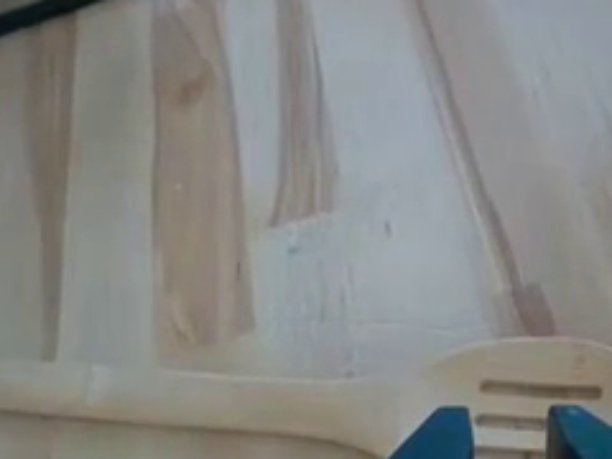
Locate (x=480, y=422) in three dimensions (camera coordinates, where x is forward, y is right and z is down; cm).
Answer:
(27.2, 5.9, 6.5)

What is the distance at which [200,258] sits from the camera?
1.197 feet

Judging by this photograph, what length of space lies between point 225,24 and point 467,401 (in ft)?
0.852

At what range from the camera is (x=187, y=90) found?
0.434m

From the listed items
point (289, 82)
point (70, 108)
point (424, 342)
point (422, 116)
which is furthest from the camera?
point (70, 108)

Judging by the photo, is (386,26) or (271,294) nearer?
(271,294)

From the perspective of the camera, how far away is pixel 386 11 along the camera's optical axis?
1.375ft

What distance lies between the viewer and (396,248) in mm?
331

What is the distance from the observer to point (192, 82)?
43.6 centimetres

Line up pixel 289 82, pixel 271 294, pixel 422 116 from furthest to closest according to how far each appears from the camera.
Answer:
pixel 289 82, pixel 422 116, pixel 271 294

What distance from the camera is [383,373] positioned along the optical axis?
30.0cm

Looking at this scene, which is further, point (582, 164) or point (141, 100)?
point (141, 100)

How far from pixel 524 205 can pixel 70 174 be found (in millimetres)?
223

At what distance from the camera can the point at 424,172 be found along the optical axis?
1.147 ft

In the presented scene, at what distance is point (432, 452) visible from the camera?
8.7cm

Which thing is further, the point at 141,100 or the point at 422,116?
the point at 141,100

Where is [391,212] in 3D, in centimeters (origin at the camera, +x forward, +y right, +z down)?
(34.3, 3.6, -0.7)

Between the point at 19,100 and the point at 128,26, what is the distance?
0.229 ft

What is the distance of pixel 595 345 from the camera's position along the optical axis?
271 mm

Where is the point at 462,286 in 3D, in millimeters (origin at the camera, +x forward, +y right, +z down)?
(310, 60, 21)

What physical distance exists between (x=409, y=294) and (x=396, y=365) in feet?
0.101

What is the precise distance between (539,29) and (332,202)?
125 mm
